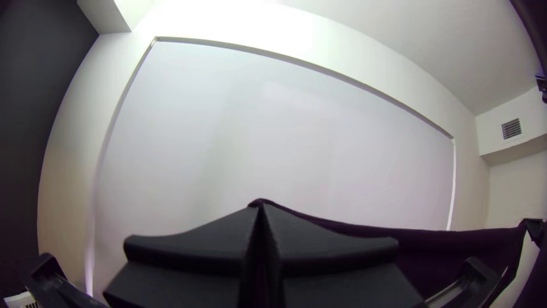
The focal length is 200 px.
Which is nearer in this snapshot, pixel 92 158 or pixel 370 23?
pixel 92 158

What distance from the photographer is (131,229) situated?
0.64 metres

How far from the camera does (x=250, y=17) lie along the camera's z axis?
823mm

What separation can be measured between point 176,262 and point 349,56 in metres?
1.05

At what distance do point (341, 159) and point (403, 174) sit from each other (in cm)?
36.2

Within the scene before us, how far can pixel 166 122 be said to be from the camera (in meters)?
0.72

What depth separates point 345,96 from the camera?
0.79 m

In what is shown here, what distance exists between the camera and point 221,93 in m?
0.75

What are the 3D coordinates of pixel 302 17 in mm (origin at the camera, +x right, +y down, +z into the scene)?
(232, -752, 847)

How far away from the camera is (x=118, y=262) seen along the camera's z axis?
604 mm

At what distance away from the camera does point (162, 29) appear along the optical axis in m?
0.79

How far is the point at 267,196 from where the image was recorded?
0.70m

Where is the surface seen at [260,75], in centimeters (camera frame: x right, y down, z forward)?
(0.4, -34.4, 77.5)

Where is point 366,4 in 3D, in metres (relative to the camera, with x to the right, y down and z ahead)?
(0.567, -0.811, 0.687)

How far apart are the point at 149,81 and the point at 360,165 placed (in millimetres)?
992

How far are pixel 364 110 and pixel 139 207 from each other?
1041mm

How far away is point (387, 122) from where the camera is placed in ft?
2.56

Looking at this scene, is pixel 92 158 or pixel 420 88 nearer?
pixel 92 158

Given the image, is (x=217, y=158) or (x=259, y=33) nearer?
(x=217, y=158)

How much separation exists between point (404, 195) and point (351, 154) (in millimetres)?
360

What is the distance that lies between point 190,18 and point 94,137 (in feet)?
2.55
